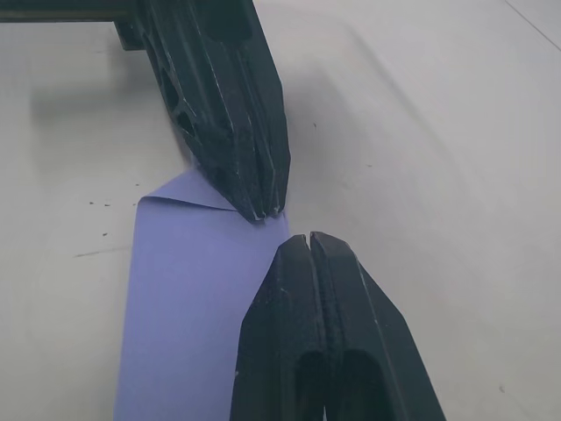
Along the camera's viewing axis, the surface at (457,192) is 15 cm out.
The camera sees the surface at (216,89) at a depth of 9 cm.
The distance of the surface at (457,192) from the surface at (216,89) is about 11 cm.
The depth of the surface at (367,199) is 13 cm.
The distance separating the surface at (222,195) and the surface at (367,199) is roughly 6 cm.
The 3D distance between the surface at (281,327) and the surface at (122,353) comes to 5 cm.
